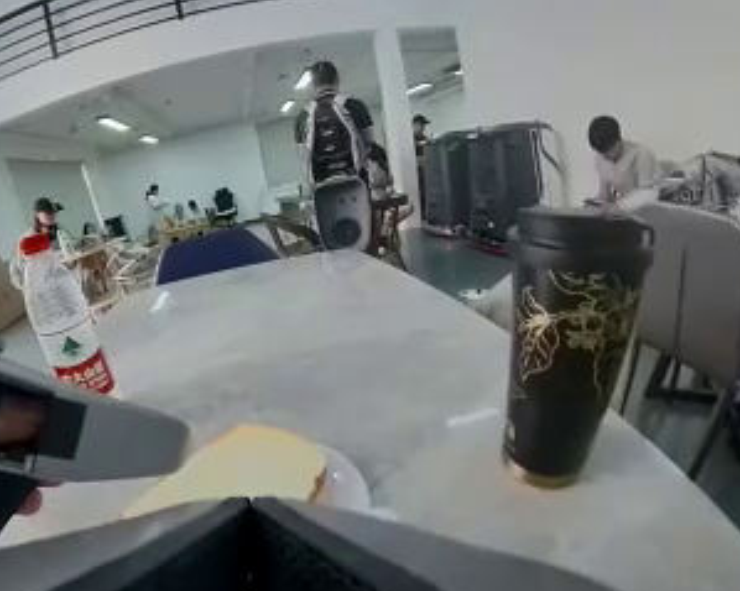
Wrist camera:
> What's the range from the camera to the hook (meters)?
can't see any hook
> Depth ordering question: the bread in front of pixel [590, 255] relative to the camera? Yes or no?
no
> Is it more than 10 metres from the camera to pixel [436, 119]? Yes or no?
no
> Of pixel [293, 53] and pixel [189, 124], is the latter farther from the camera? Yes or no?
yes
